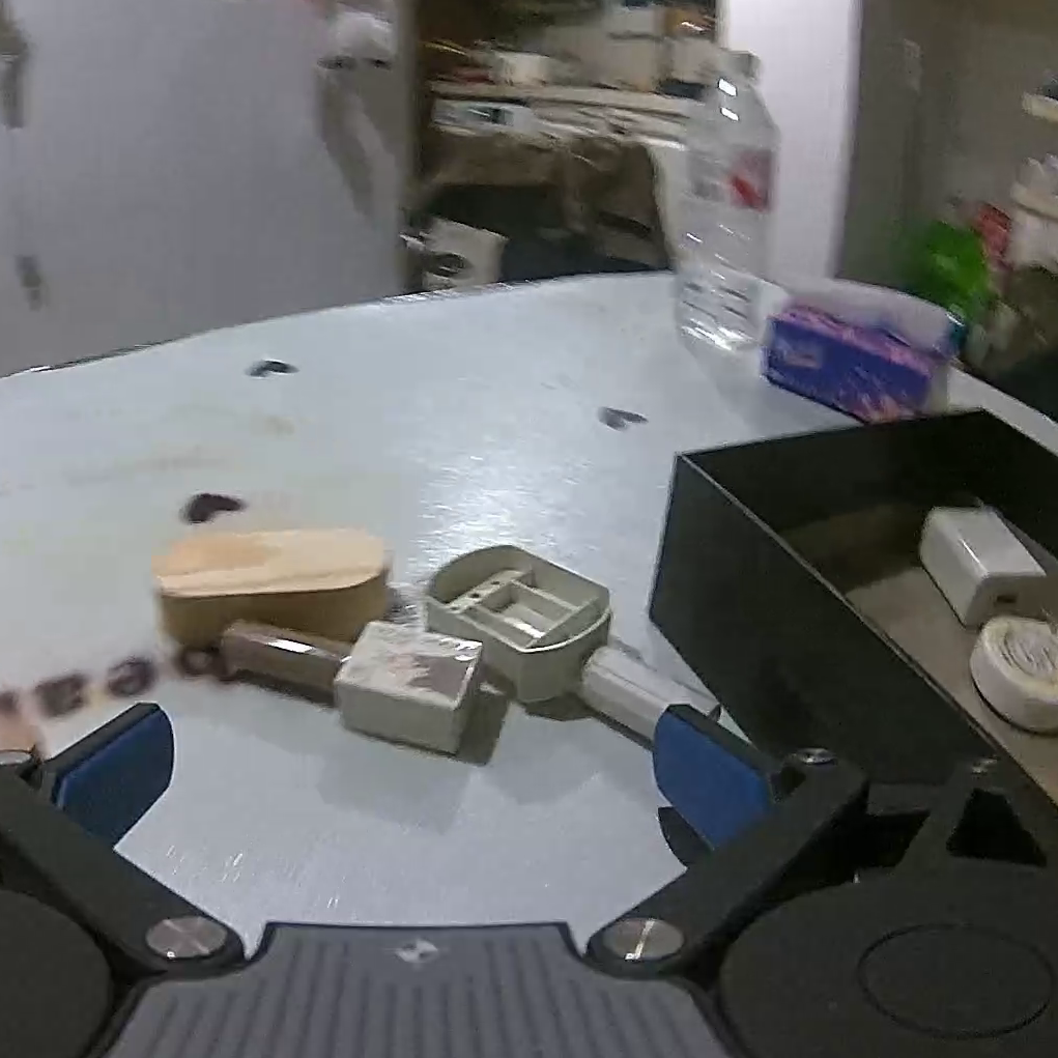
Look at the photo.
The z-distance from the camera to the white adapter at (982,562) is 259 mm.
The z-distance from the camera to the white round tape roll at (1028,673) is 217 mm.
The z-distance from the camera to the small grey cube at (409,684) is 229 mm.
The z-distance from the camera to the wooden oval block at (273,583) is 265 mm.
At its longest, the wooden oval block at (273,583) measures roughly 82 mm.
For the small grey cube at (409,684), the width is 42 mm.
